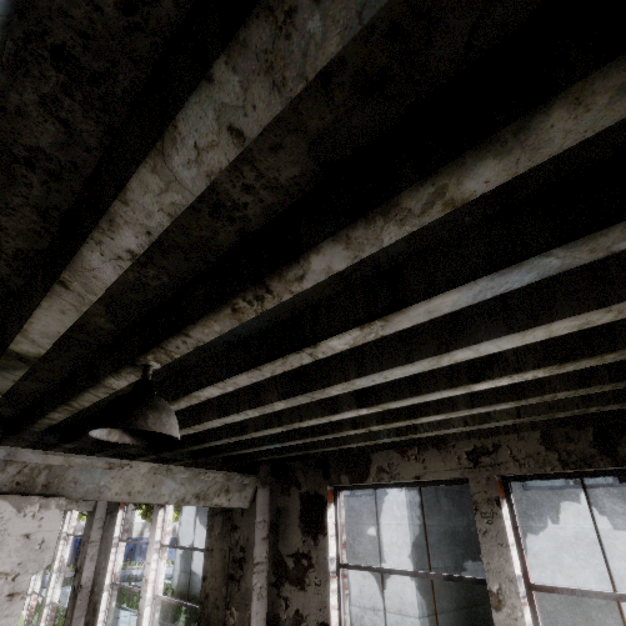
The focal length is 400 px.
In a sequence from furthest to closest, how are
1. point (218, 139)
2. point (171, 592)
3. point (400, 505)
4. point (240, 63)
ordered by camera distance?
point (171, 592) > point (400, 505) > point (218, 139) > point (240, 63)

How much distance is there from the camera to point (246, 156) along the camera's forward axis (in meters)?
1.11

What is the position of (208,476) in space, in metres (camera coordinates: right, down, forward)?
(-1.31, 2.01, 4.79)

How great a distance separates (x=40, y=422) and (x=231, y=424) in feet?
5.52

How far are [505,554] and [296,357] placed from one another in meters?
2.73

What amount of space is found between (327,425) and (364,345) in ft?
5.45

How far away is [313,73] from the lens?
2.46 ft

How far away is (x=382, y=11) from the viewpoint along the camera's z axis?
0.82 metres

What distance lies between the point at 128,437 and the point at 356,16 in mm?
2093

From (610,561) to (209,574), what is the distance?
1035cm

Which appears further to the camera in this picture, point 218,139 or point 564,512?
point 564,512

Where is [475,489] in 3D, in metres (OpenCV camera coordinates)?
(1.42, 1.57, 3.67)

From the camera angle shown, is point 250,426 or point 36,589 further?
point 36,589

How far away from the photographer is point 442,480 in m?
4.02

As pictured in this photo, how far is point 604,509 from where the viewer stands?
1098cm

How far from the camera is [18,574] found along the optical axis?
3.22 metres

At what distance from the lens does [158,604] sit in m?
6.78

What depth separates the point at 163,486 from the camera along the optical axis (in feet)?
14.5

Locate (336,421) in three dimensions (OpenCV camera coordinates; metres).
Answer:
(0.19, 0.98, 3.62)

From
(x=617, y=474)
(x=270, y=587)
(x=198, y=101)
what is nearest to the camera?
(x=198, y=101)

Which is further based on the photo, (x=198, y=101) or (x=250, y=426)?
(x=250, y=426)

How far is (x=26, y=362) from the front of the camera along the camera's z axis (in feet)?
6.66

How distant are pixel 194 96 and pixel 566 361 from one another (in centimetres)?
209
